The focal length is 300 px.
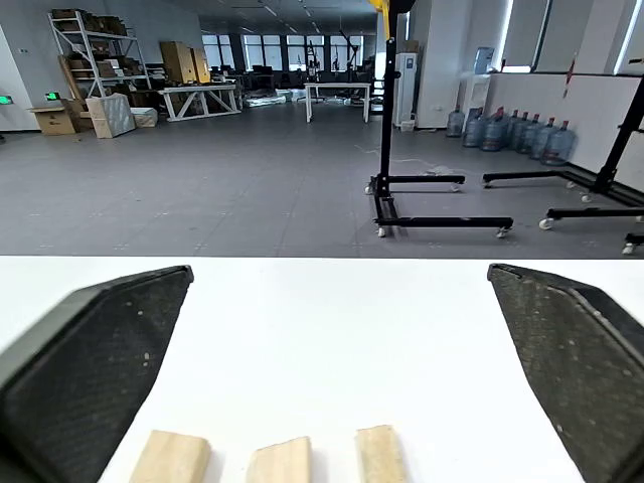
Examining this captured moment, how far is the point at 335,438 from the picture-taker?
21.1 cm

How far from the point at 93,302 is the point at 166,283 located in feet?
0.070

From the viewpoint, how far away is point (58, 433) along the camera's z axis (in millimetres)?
56

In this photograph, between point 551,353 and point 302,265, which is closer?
point 551,353

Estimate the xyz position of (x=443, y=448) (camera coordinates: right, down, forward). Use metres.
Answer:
(0.073, 0.129, 0.206)

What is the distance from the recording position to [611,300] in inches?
2.55

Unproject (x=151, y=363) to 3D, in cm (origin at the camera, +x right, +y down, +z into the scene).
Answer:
(-4.8, 2.8, 8.0)

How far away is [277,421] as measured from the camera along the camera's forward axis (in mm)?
222

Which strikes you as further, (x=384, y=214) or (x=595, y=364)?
(x=384, y=214)

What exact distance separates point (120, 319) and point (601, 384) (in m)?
0.102

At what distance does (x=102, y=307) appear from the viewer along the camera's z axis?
0.212 ft

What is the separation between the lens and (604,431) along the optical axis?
0.194ft

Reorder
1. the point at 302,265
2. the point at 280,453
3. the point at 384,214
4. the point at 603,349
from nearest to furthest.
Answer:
the point at 603,349 < the point at 280,453 < the point at 302,265 < the point at 384,214

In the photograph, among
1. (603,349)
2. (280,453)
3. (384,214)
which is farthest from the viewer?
(384,214)

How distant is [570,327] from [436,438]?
183mm

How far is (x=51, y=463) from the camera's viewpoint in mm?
55

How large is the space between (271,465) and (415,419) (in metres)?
0.106

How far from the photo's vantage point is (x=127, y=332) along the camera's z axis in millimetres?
71

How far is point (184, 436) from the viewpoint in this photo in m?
0.190

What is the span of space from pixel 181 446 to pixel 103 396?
151mm

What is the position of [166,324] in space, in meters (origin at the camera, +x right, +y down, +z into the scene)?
(-0.047, 0.019, 0.085)

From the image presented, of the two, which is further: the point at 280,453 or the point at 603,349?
the point at 280,453

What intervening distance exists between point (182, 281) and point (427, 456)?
0.646 ft
